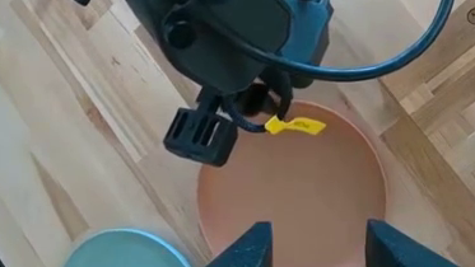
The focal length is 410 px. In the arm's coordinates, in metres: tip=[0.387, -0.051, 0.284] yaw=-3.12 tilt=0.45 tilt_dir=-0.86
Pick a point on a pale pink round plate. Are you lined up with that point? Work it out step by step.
Pale pink round plate: pixel (297, 181)
Going straight down, the gripper lands at: (384, 183)
Offset right in the image: about -0.084 m
Offset up in the image: about 0.001 m
Image right, in the arm's axes = (cos(yaw), sin(yaw)) = (cos(-3.12), sin(-3.12)) = (-1.000, -0.022)
Image up, in the arm's axes = (-sin(yaw), cos(yaw)) = (0.022, -1.000)
Move = offset right * image right + offset up * image up = -0.084 * (-1.000, -0.022) + 0.001 * (0.022, -1.000) = (0.084, 0.001) m
New position = tip + move = (0.387, -0.051) + (0.084, 0.001) = (0.471, -0.050) m
Length of the move = sqrt(0.084^2 + 0.001^2) = 0.084 m
Lined up (within 0.02 m)? 0.084 >= 0.02, so no
